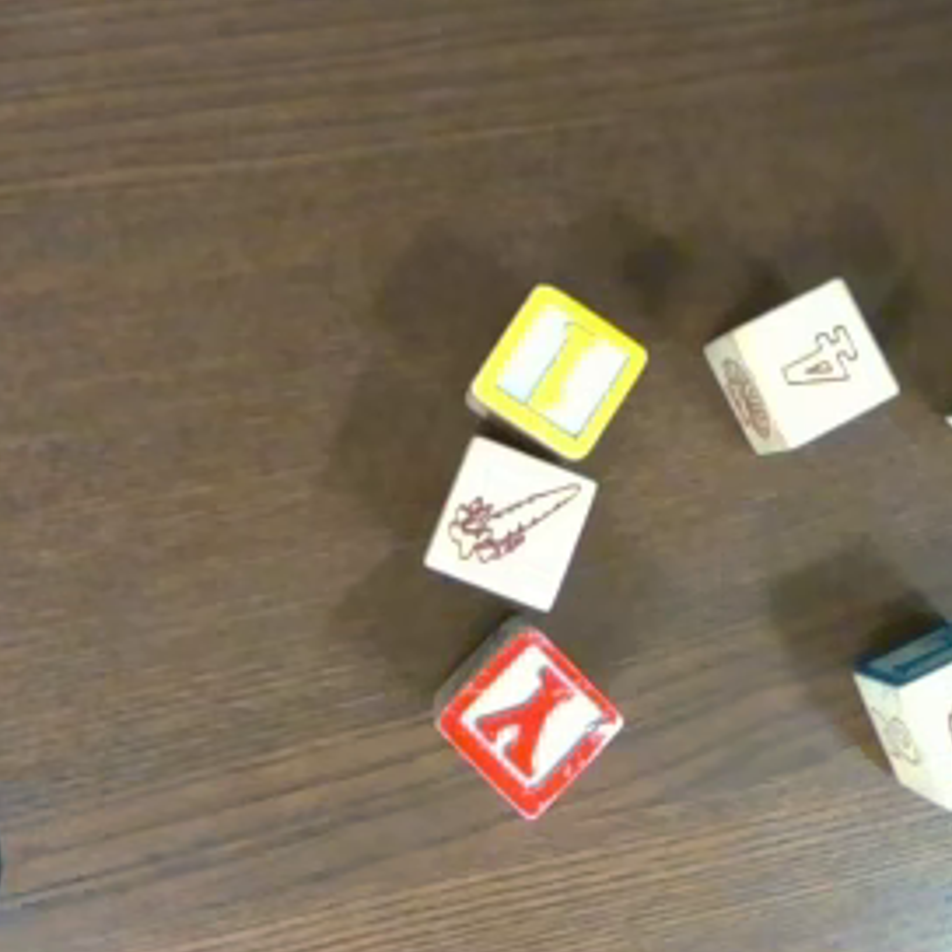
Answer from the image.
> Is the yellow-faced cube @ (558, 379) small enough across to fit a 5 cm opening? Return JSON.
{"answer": true}
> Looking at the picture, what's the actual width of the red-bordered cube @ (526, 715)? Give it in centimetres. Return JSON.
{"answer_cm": 3.4}
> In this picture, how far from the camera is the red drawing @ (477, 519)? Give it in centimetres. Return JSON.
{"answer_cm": 24.8}
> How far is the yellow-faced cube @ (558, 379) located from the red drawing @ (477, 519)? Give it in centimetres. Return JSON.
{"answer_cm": 3.5}
